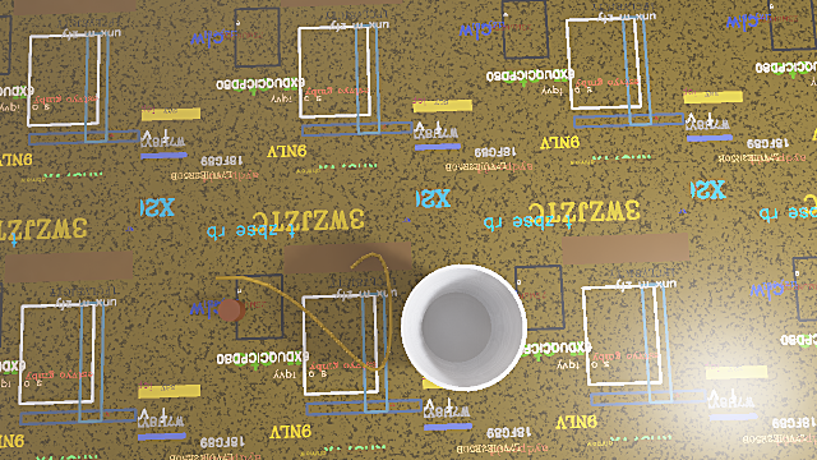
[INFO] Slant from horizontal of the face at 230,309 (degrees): 1
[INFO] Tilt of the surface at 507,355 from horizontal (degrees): 80
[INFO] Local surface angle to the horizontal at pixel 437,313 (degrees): 0
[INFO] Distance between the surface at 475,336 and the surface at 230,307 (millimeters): 202
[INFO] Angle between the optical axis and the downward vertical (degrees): 7
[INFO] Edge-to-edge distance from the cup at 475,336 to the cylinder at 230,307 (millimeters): 140
